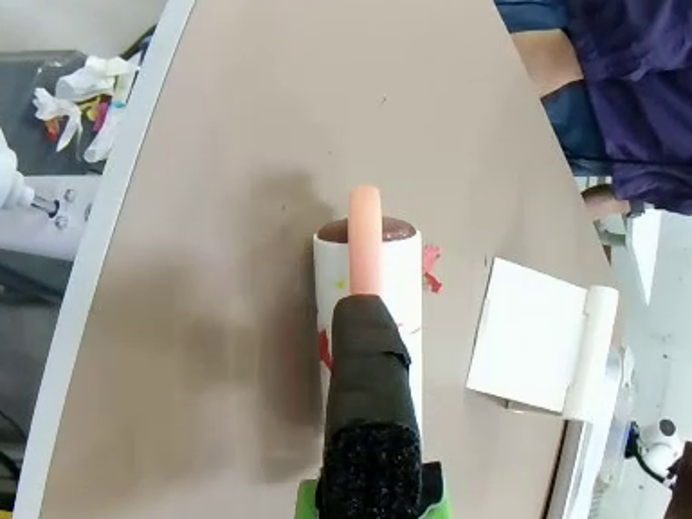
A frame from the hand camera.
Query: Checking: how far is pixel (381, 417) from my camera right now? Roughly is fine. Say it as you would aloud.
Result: Twelve centimetres
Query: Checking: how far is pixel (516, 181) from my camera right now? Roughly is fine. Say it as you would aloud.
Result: Fifty-two centimetres
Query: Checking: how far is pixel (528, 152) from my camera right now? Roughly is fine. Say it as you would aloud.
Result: Fifty-four centimetres
